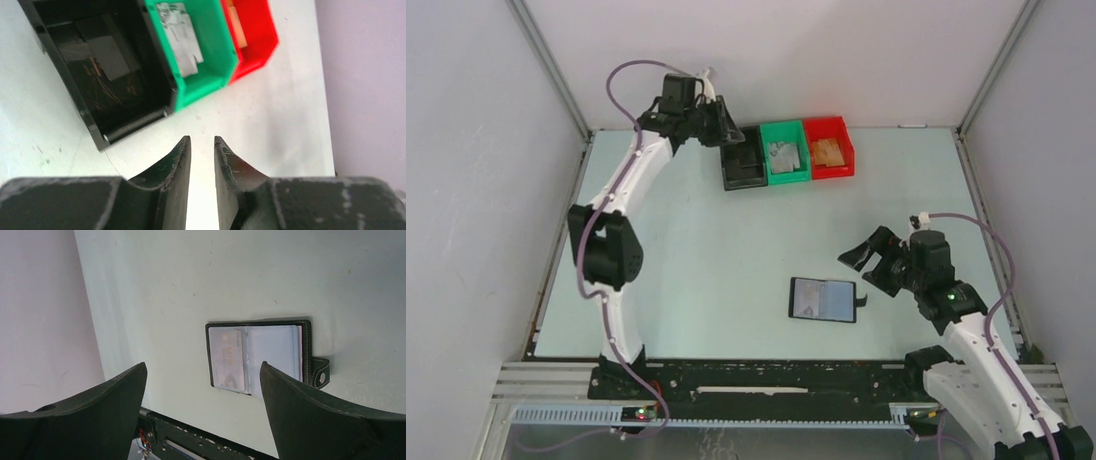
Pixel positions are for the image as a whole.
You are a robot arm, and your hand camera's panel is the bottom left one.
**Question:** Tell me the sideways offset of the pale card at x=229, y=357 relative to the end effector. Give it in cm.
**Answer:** 3.7 centimetres right.

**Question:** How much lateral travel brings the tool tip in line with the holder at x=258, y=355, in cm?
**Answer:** 7.0 centimetres right.

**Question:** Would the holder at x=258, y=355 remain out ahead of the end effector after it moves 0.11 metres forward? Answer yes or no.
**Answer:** No.

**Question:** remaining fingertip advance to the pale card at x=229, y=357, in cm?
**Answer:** 9.4 centimetres.

